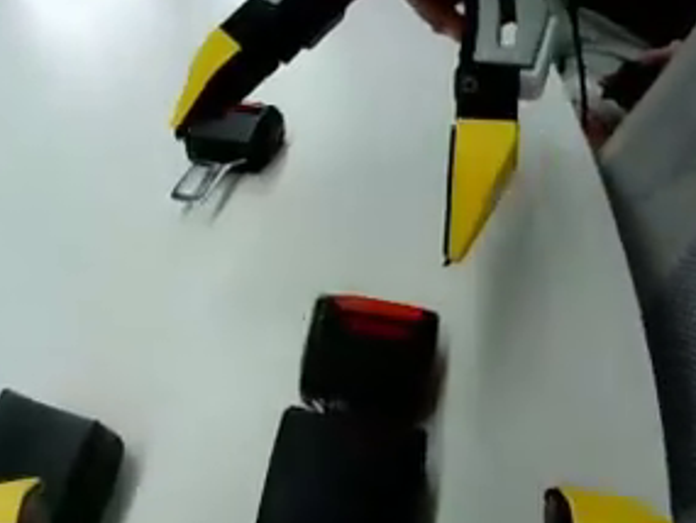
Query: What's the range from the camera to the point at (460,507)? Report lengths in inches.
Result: 6.8 in.
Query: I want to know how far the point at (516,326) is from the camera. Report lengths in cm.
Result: 22.5 cm.
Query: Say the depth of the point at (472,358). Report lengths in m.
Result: 0.214 m.
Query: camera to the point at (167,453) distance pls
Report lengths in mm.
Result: 180 mm.
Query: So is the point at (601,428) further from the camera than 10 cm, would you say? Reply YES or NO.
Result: YES.
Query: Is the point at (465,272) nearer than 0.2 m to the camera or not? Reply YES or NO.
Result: NO.
